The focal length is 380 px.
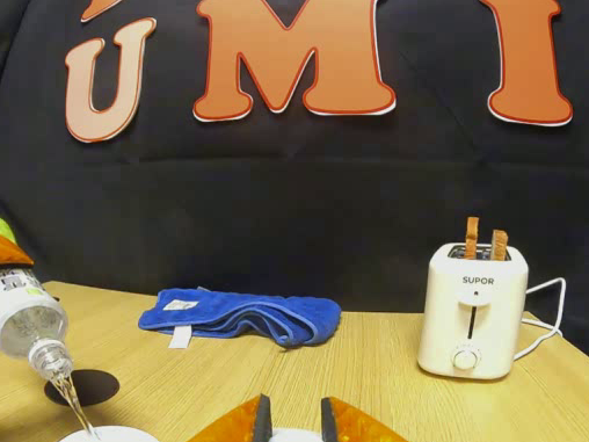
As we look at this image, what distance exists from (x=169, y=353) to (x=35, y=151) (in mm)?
719

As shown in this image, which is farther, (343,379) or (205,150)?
(205,150)

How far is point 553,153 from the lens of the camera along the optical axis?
458mm

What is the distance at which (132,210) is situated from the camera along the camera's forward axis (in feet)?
2.344

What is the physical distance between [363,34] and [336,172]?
269mm

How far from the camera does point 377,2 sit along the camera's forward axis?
511mm

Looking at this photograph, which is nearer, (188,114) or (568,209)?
(568,209)

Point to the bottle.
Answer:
(27, 326)

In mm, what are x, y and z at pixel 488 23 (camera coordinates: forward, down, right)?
(454, -363, 310)

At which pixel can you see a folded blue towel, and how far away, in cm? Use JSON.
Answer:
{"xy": [241, 318], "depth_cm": 55.2}

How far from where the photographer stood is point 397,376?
0.398 m

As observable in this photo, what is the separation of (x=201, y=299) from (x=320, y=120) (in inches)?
16.64

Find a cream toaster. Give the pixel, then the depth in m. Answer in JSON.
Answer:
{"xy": [473, 309], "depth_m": 0.345}

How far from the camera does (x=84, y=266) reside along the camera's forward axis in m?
0.767

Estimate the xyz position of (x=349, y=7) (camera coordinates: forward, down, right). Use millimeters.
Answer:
(527, -412, 94)

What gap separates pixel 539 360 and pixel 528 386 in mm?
77

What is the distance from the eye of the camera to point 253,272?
670 mm

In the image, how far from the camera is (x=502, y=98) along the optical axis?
18.48 inches

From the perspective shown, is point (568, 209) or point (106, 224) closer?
point (568, 209)

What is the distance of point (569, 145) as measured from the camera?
44.6 centimetres
